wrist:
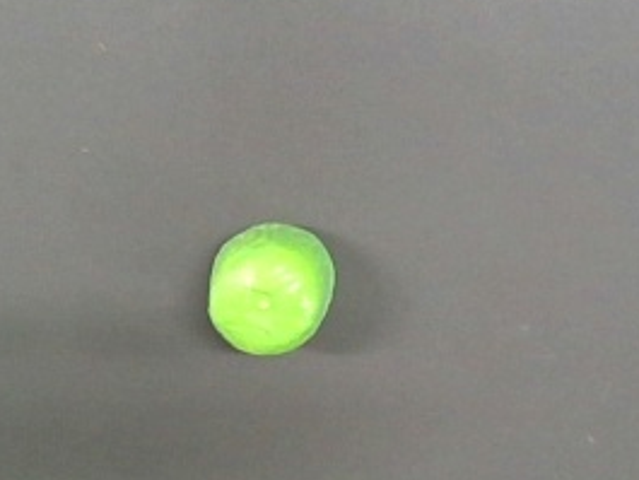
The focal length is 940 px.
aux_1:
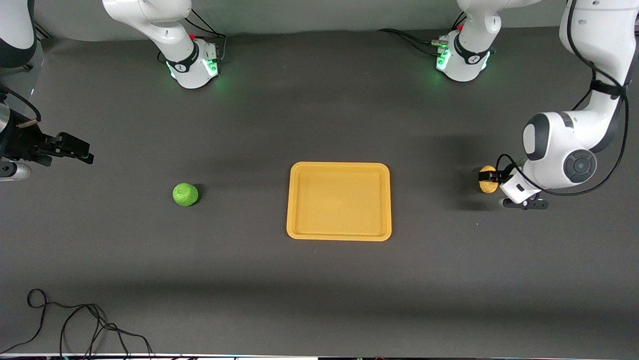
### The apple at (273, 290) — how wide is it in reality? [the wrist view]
7.1 centimeters.

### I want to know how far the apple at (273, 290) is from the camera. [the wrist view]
50.8 centimeters.

